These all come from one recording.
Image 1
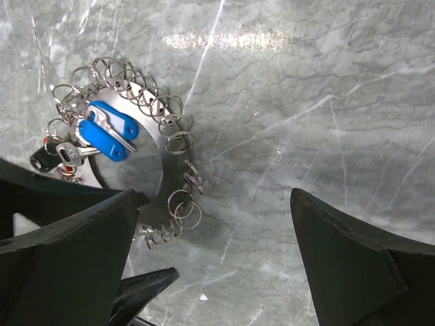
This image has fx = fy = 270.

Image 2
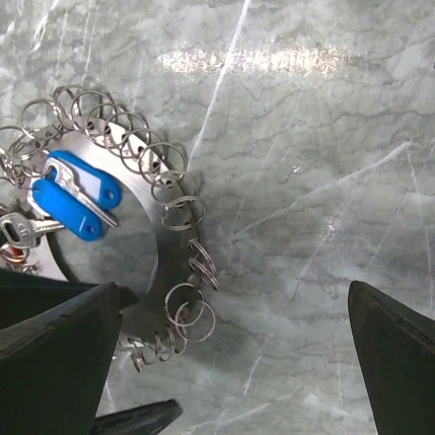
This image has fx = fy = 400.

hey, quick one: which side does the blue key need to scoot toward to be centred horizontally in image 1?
right
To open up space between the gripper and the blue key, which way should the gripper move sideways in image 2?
right
